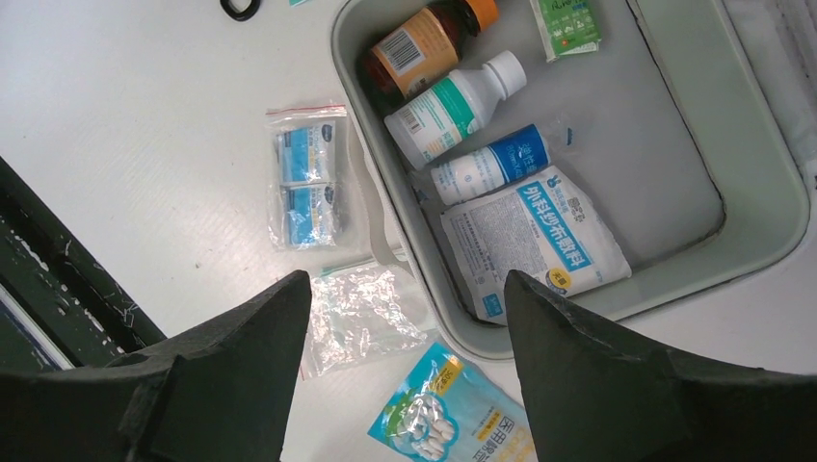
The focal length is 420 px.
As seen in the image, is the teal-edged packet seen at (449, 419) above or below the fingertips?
The teal-edged packet seen at (449, 419) appears below the fingertips in the image.
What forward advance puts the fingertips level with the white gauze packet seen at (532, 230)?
10.8 centimetres from the fingertips.
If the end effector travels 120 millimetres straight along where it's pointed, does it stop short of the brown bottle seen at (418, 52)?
Yes
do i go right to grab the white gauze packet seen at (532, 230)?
Yes
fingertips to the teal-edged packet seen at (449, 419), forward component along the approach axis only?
0.8 centimetres ahead.
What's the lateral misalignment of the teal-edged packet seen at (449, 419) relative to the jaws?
Roughly 3.1 centimetres to the right for the teal-edged packet seen at (449, 419).
